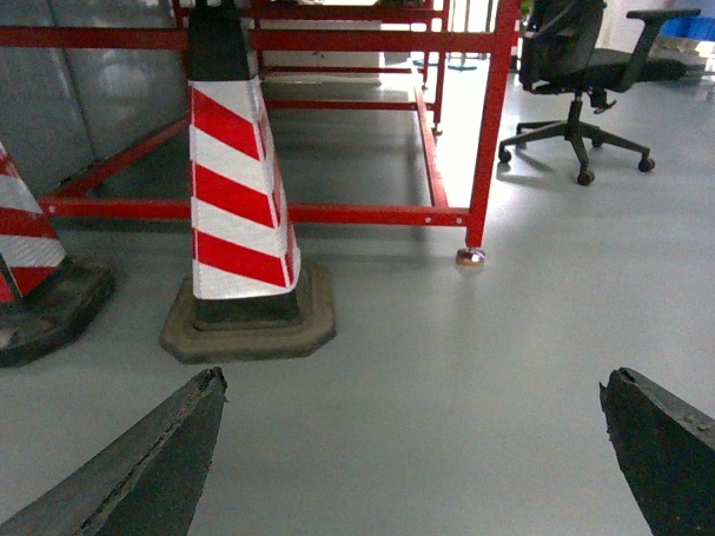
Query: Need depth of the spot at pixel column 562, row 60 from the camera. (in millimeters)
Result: Approximately 1757 millimeters.
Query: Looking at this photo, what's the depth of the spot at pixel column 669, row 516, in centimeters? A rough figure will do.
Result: About 8 centimeters.
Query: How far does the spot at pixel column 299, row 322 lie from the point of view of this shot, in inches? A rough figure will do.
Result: Around 40 inches.
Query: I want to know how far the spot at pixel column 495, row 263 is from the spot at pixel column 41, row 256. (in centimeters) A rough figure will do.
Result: They're about 111 centimeters apart.
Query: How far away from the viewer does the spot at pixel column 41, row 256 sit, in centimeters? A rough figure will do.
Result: 103 centimeters or so.
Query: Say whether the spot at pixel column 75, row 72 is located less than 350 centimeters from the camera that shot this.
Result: Yes
